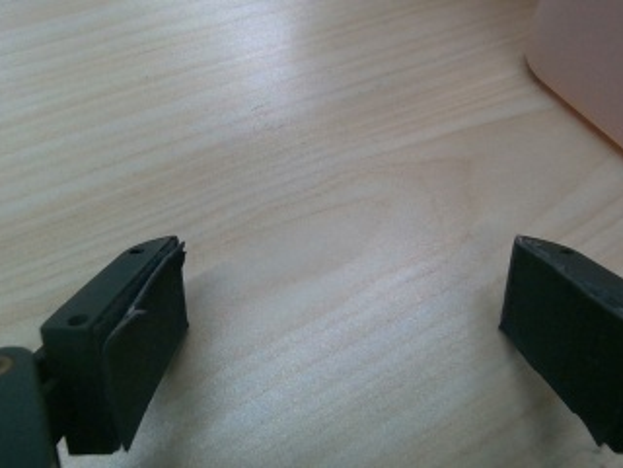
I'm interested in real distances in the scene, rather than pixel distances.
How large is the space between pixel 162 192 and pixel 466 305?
0.09m

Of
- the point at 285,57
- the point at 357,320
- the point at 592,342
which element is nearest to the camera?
the point at 592,342

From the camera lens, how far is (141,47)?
0.496 ft

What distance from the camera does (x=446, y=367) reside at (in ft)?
0.33

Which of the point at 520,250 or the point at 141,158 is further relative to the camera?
the point at 141,158

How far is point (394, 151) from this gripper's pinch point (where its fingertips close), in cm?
4.1

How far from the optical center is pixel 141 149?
129mm

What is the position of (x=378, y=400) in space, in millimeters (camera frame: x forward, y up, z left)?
(96, -38, -15)

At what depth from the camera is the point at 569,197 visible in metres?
0.12

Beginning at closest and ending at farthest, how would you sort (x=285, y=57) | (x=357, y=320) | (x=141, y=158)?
(x=357, y=320), (x=141, y=158), (x=285, y=57)

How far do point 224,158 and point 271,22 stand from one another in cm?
6.7

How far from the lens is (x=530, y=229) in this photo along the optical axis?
0.389ft

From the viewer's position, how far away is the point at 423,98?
142mm

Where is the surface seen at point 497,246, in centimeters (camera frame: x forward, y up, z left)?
(11.6, -0.3, -5.1)

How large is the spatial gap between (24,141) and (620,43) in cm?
17.5

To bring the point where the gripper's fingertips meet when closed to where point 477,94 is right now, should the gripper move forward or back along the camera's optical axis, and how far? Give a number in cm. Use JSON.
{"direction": "forward", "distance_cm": 3.0}

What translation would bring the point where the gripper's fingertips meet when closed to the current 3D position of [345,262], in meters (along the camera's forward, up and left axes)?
(-0.001, 0.000, -0.001)

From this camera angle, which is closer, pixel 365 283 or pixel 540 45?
pixel 365 283

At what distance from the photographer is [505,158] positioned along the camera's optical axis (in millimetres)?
131

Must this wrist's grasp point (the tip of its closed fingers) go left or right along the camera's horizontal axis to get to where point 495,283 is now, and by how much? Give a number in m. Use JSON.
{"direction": "right", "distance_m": 0.040}

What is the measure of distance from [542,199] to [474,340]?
5.0cm

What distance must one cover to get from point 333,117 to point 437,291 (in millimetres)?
64

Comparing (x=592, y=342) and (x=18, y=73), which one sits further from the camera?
(x=18, y=73)

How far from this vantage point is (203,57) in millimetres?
149

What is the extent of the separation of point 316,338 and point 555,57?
0.12m

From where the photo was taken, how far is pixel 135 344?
6.6 cm

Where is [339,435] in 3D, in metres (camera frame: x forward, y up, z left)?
(0.092, -0.044, -0.006)
